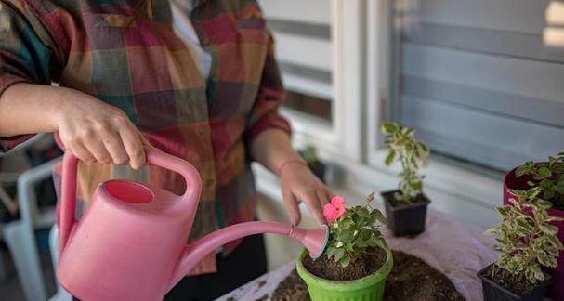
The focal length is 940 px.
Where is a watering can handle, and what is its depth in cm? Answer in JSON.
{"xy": [151, 160], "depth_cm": 142.3}
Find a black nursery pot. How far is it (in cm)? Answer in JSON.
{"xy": [405, 215], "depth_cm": 175.1}
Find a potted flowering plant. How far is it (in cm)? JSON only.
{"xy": [410, 181], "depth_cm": 176.7}
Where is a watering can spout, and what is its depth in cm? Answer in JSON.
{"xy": [243, 230], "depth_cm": 148.5}
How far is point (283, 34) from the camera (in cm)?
247.9
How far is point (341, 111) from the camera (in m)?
2.286
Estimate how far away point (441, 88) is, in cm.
205.5
